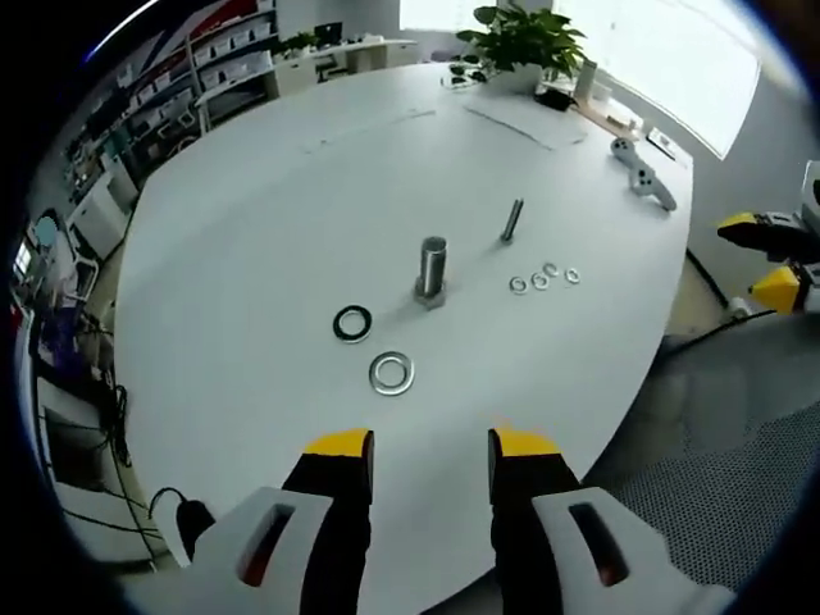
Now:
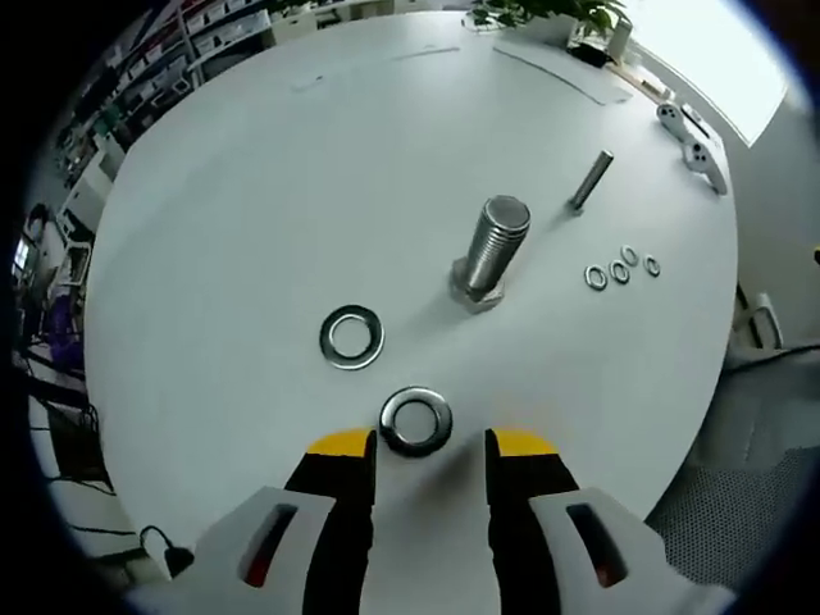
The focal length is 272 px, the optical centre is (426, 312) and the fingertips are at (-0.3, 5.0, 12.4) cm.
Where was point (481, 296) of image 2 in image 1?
[430, 299]
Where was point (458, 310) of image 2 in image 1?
[419, 308]
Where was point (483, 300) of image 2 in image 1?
[431, 301]
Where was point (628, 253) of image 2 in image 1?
[549, 267]
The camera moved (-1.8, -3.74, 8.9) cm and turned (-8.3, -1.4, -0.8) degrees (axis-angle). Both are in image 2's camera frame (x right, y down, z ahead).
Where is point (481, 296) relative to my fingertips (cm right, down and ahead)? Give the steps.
In image 1: (430, 299)
Lens distortion: small
With the camera's turn undone = (430, 299) rotated by (8.3, 1.4, 0.8) degrees = (437, 259)
Shift in x = 437 - 481 = -44 px
Pixels from centre = 437 - 426 = 11 px
Depth = (focal length · move right - pixels from centre · move ahead) / shift = (272 · (-1.8) - 11 · 8.9) / (-44) = (-489.6 - 97.9) / (-44) = -587.5 / (-44) = 13.4 cm
Right of the camera = (x - centre x) · depth / focal length = (481 - 426) · 13.4 / 272 = 2.7 cm
Down from the camera = (y - centre y) · depth / focal length = (296 - 312) · 13.4 / 272 = -0.8 cm
From the fingertips = (right, down, depth) - fingertips = (2.7, -0.8, 13.4) - (-0.3, 5.0, 12.4) = (3.0, -5.8, 1.0) cm
Between the fingers? no
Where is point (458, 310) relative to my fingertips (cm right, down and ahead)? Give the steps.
In image 1: (419, 308)
Lens distortion: small
With the camera's turn undone = (419, 308) rotated by (8.3, 1.4, 0.8) degrees = (426, 268)
Shift in y = 268 - 310 = -42 px
Pixels from centre = 268 - 312 = -44 px
Depth = (focal length · move down - pixels from centre · move ahead) / shift = (272 · (-3.74) - (-44) · 8.9) / (-42) = (-1017.28 - (-391.6)) / (-42) = -625.68 / (-42) = 14.9 cm
Right of the camera = (x - centre x) · depth / focal length = (458 - 426) · 14.9 / 272 = 1.8 cm
Down from the camera = (y - centre y) · depth / focal length = (310 - 312) · 14.9 / 272 = -0.1 cm
From the fingertips = (right, down, depth) - fingertips = (1.8, -0.1, 14.9) - (-0.3, 5.0, 12.4) = (2.1, -5.1, 2.5) cm
Between the fingers? no
